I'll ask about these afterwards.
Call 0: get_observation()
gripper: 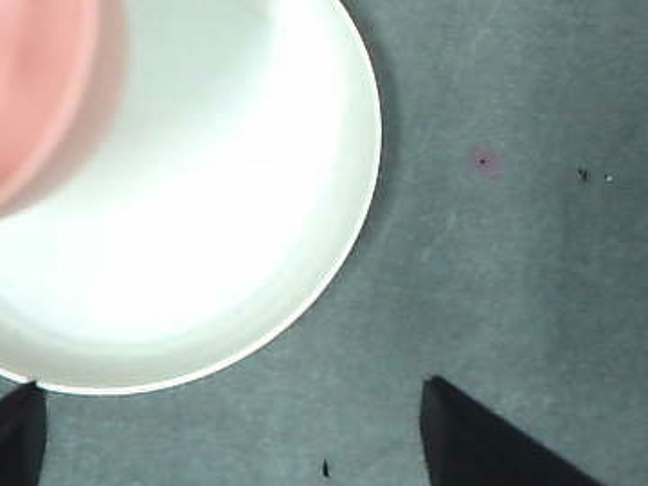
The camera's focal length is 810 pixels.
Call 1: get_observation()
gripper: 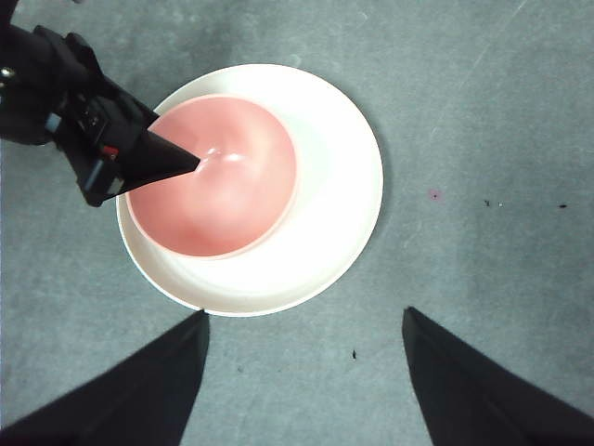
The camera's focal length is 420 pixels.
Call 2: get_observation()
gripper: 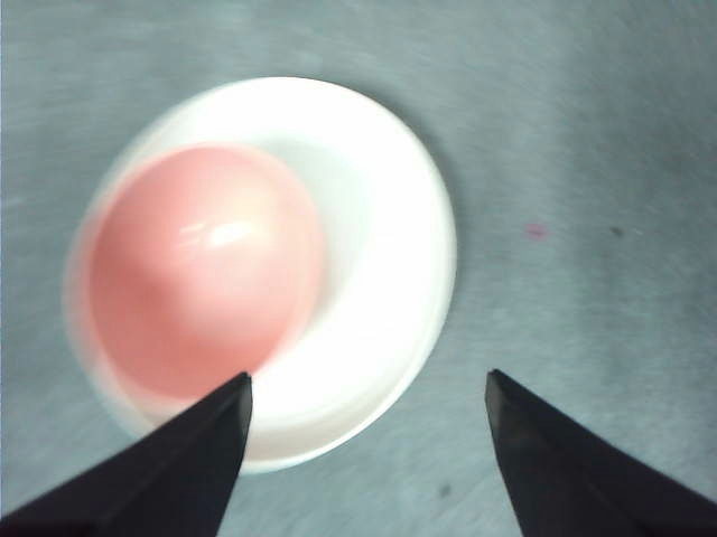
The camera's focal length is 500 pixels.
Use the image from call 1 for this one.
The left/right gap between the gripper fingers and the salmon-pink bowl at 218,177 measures 7.1 cm left.
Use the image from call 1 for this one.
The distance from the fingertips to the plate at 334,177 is 21.6 cm.
